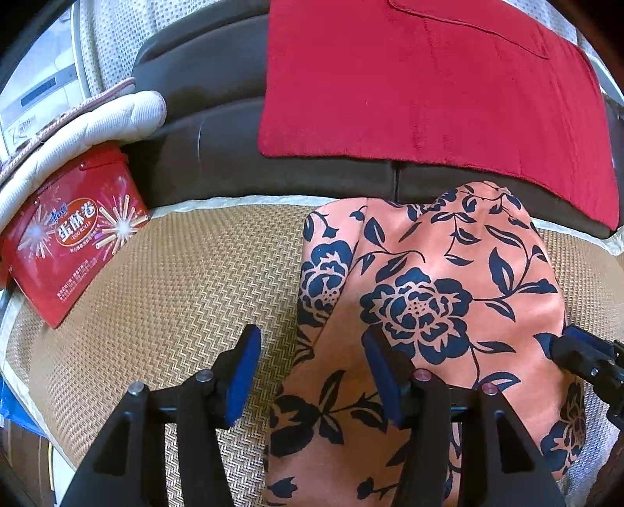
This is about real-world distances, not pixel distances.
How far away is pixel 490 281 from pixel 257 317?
19.6cm

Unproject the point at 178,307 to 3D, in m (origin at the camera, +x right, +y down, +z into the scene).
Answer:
(-0.129, 0.038, 0.206)

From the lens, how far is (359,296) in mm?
178

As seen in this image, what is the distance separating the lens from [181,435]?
0.050 meters

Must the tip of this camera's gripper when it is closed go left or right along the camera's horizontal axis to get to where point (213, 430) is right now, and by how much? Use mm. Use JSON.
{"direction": "left", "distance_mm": 31}

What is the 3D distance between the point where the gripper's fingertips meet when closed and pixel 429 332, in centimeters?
8.5

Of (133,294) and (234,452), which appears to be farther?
(133,294)

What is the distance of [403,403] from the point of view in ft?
0.238

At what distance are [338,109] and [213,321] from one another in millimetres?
316

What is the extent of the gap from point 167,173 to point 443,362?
483 mm

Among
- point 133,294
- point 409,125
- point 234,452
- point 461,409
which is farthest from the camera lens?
point 409,125

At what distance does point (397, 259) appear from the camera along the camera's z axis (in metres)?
0.190

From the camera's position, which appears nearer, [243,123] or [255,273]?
[255,273]

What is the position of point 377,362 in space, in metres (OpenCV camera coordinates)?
(0.030, 0.043, 0.100)

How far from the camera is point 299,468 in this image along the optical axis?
9.8 centimetres

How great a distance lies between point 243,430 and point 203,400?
8.6 cm

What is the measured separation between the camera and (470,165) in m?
0.278

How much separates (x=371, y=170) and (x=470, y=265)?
0.213m

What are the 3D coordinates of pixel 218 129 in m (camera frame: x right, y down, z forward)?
(-0.149, -0.225, 0.320)

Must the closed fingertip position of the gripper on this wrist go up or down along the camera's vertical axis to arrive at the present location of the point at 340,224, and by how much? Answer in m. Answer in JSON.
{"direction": "up", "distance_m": 0.074}

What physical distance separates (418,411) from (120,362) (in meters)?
0.243

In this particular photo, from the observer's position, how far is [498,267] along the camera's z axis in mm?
157

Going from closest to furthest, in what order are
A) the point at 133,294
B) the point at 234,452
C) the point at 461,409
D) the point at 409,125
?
the point at 461,409 → the point at 234,452 → the point at 133,294 → the point at 409,125

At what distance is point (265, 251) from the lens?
250 mm

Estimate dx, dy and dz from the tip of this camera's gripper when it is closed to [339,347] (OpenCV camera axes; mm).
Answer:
(20, 19, 24)

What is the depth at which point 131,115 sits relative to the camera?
227mm

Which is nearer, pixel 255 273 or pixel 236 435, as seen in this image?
pixel 236 435
